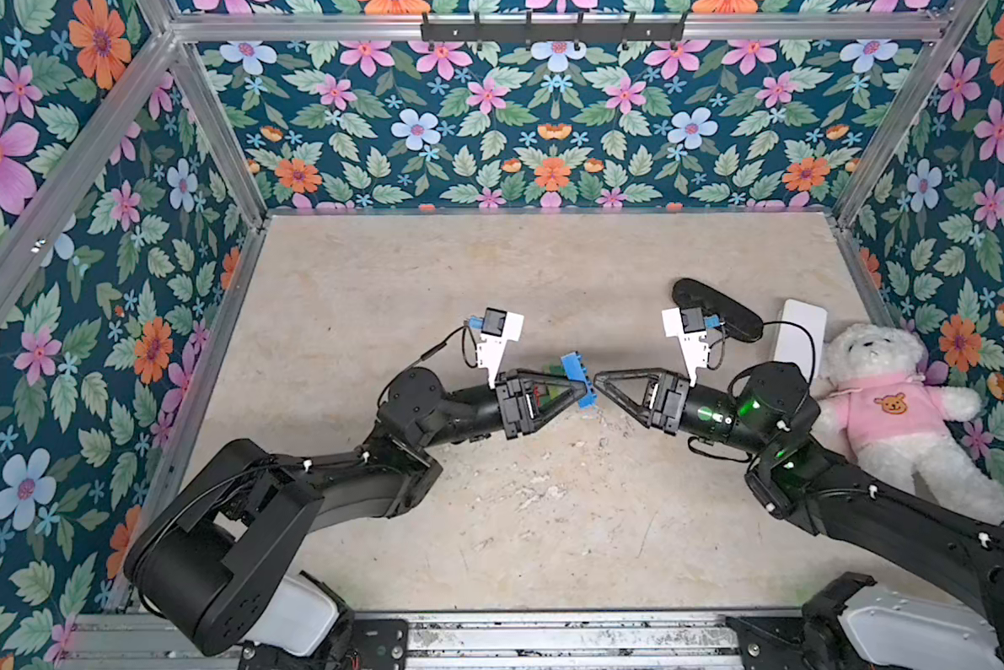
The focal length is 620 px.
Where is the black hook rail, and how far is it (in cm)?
(479, 32), 93.7 cm
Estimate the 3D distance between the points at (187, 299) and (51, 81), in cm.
41.3
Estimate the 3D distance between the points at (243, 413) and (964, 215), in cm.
115.5
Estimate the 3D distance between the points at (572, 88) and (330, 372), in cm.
62.4
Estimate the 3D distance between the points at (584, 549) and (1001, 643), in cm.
47.8
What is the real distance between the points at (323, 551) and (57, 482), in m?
0.335
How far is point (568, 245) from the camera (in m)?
1.175
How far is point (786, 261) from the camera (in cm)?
115.0
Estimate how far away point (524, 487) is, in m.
0.885
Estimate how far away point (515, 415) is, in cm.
68.1
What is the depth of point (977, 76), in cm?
92.1
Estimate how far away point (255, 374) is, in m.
1.000
